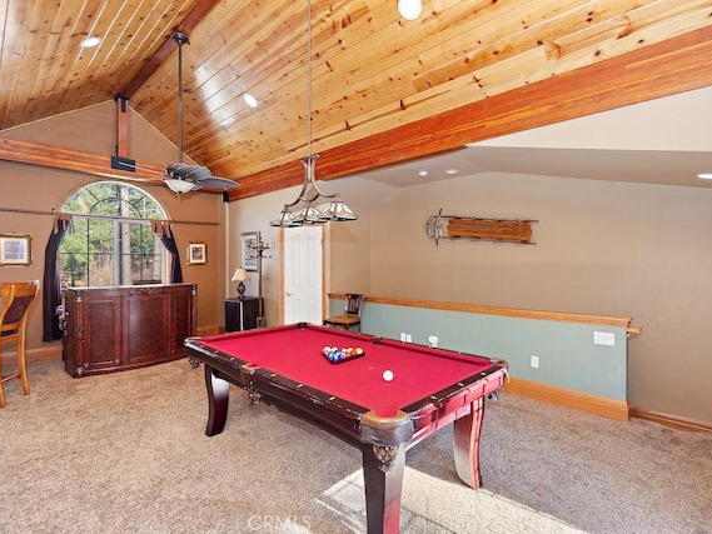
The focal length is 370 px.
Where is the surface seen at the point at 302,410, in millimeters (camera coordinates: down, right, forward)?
(805, -296, 2086)

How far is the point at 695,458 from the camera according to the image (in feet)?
8.51

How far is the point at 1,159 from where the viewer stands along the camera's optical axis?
16.7ft

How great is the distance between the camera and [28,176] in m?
5.38

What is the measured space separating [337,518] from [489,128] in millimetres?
3195

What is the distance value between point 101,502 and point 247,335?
1380 millimetres

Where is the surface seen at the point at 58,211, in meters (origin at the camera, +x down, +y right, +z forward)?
(-0.80, -4.31, 5.57)

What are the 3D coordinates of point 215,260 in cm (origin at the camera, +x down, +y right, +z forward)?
(-12, -267, 722)

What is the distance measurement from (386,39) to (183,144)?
14.9ft

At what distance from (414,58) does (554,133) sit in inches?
54.4

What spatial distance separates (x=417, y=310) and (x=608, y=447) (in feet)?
7.88

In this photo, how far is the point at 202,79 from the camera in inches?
187

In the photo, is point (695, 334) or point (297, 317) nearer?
point (695, 334)

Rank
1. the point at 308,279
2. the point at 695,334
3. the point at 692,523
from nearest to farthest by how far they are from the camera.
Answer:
the point at 692,523, the point at 695,334, the point at 308,279

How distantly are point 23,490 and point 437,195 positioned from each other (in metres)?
5.27

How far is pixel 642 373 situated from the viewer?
153 inches

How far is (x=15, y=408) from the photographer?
3.71 metres

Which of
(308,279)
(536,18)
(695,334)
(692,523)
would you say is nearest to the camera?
(692,523)

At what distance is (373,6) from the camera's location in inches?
122

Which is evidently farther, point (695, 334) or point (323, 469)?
point (695, 334)

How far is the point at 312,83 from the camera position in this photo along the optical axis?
13.4ft

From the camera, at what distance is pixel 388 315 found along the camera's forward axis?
5.02 meters
